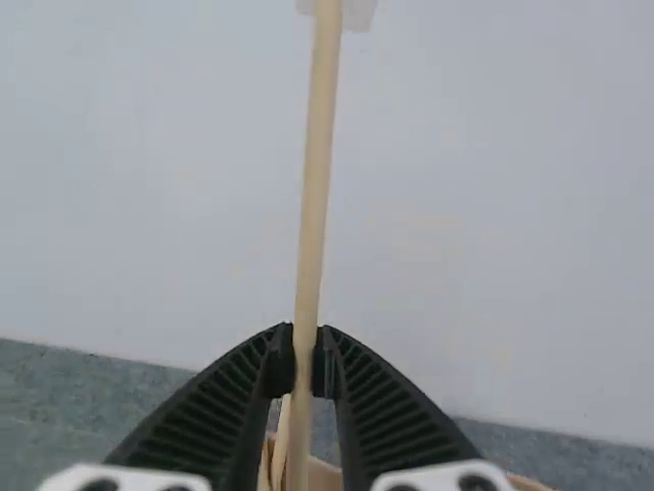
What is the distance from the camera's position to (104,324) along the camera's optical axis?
43.8 centimetres

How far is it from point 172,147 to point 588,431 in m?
0.50

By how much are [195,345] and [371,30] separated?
1.053 feet

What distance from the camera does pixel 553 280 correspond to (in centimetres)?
41.9

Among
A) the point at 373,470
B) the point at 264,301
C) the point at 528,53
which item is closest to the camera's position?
the point at 373,470

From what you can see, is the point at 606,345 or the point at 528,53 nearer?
the point at 528,53

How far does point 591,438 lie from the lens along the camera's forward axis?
1.554 feet

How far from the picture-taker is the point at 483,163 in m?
0.38

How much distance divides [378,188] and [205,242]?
15.8 centimetres

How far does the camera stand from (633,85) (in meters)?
0.35

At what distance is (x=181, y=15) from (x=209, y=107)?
6.5 centimetres

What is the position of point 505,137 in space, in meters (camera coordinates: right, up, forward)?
(0.135, 0.086, 0.369)

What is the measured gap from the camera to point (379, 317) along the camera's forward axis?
1.433 ft

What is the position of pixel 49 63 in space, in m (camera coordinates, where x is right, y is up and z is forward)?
(-0.215, 0.136, 0.345)

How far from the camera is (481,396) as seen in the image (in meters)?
0.47

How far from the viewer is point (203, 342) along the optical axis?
44.7 centimetres

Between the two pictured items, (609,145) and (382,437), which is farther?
(609,145)
